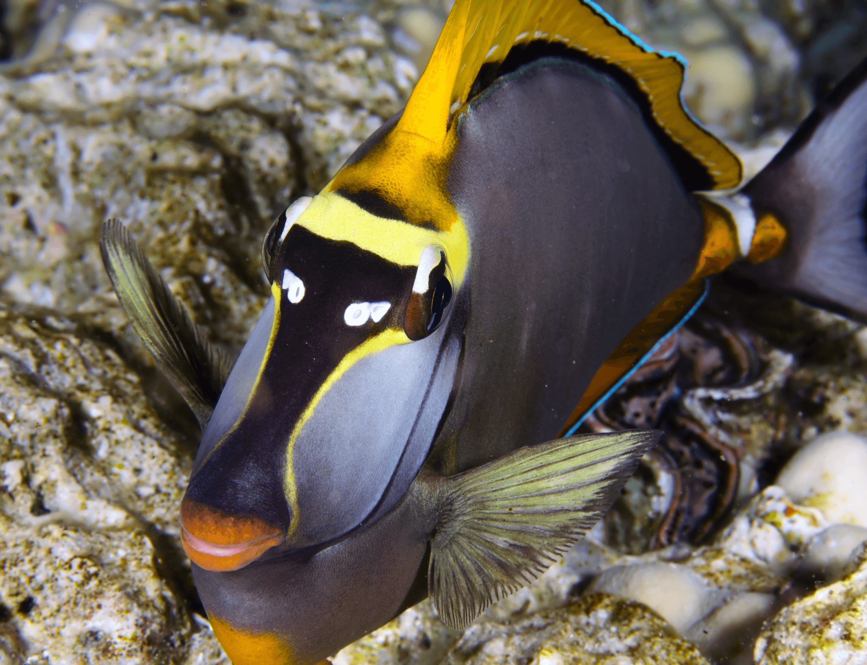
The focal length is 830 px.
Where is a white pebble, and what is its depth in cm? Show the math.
Pixel: (660, 591)
Endpoints: (599, 576), (713, 605)
Apparent size = √((713 − 599)² + (605 − 576)²) = 118 px
Real size ≈ 3.0 cm
Distance = focal length × real size / apparent size = 830 × 3.0 / 118 = 21.1 cm
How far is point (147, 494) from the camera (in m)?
0.20
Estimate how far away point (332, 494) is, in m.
0.14
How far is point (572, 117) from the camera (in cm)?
17.2
